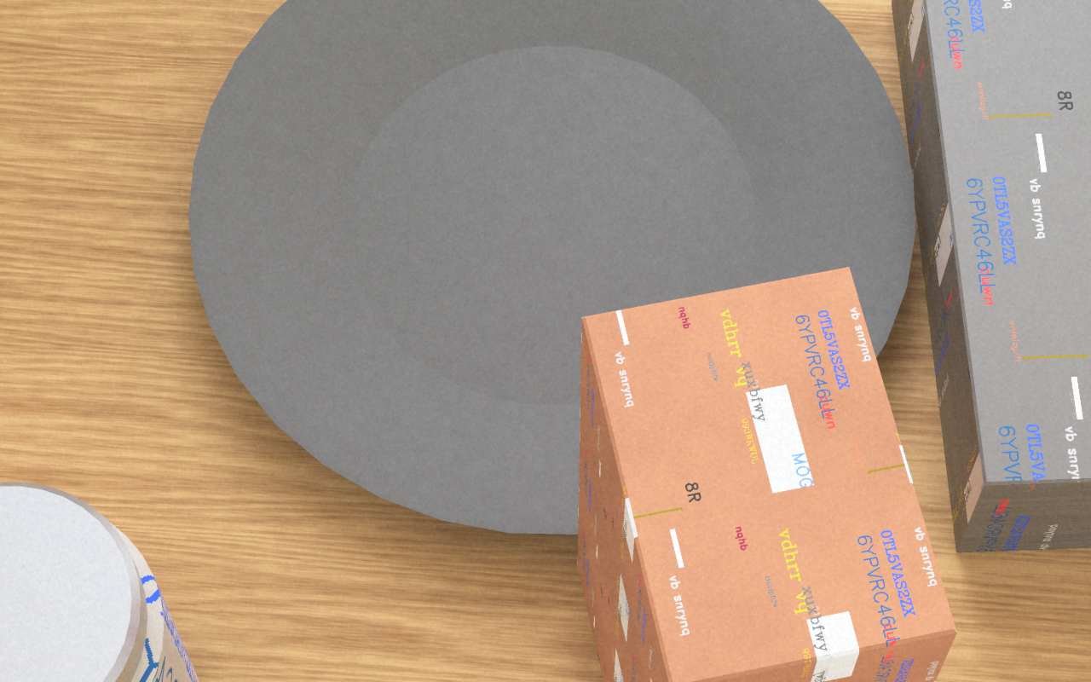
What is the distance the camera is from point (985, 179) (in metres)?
0.72

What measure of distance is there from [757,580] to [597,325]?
73 millimetres

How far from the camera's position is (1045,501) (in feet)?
2.26

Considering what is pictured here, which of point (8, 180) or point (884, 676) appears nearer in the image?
point (884, 676)

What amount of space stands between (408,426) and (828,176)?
0.16 metres

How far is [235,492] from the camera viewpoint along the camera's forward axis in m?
0.73

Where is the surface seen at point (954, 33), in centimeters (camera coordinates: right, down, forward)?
(12.5, -9.4, 73.9)

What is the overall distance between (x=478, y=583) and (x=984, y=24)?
22.9 cm

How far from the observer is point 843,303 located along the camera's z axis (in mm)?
572

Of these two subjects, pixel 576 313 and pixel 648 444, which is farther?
pixel 576 313

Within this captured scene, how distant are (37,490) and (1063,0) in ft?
1.14

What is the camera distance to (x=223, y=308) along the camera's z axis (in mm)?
740

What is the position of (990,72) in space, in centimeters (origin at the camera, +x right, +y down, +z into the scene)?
(13.5, -8.1, 73.3)

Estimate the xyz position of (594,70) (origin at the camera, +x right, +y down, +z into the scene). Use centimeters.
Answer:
(1.6, -8.8, 79.3)

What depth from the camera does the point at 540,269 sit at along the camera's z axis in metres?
0.76

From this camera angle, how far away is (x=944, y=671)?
0.71 metres

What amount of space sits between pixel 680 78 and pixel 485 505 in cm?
16.7

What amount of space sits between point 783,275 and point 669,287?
0.117ft

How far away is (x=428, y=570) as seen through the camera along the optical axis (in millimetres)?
722

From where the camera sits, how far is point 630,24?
2.612 ft

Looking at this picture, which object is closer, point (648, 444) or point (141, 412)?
point (648, 444)
